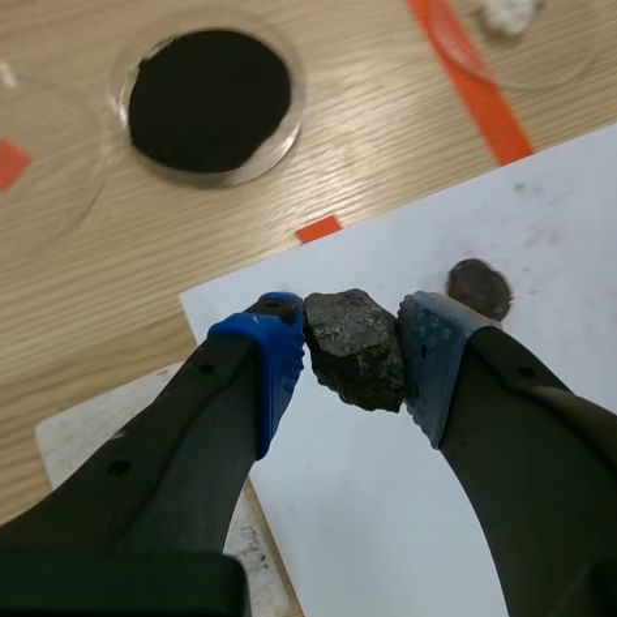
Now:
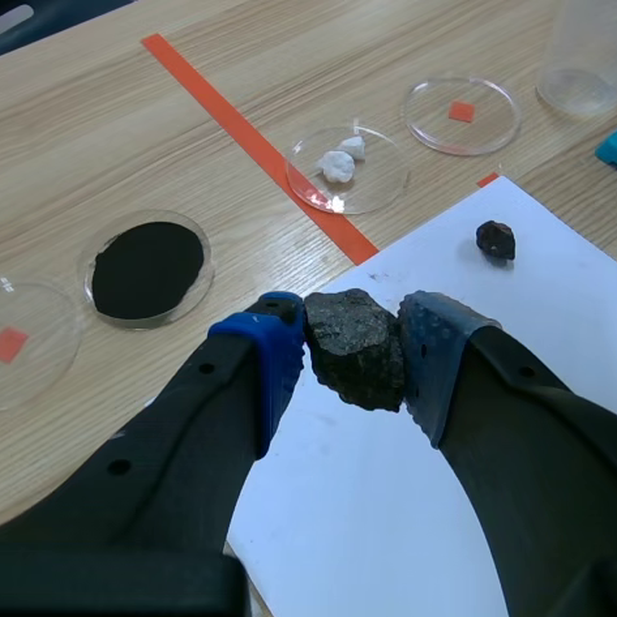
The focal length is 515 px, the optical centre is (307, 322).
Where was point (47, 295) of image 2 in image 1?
[65, 104]
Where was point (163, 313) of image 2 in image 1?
[222, 172]
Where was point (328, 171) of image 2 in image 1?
[492, 10]
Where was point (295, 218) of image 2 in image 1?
[428, 72]
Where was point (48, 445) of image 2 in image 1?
[44, 321]
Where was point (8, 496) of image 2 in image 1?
out of view
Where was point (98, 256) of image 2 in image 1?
[143, 62]
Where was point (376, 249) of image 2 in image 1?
[531, 149]
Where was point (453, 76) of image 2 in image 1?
out of view
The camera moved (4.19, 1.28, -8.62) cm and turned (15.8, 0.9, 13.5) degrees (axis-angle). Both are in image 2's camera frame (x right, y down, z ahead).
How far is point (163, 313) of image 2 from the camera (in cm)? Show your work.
Match in image 1: (222, 172)
Lens distortion: small
Without the rotation = (222, 172) rotated by (-15.8, -0.9, -13.5) degrees = (202, 340)
Disparity in x = 202 - 163 = 39 px
Pixels from centre = 202 - 307 = -105 px
Depth = (focal length · move right - pixels from centre · move ahead) / disparity = (515 · 4.19 - (-105) · (-8.62)) / 39 = (2157.85 - 905.1) / 39 = 1252.75 / 39 = 32.1 cm
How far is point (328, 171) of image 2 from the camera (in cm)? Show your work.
Match in image 1: (492, 10)
Lens distortion: small
Without the rotation = (492, 10) rotated by (-15.8, -0.9, -13.5) degrees = (409, 152)
Disparity in x = 409 - 328 = 81 px
Pixels from centre = 409 - 307 = 102 px
Depth = (focal length · move right - pixels from centre · move ahead) / disparity = (515 · 4.19 - 102 · (-8.62)) / 81 = (2157.85 - (-879.24)) / 81 = 3037.09 / 81 = 37.5 cm
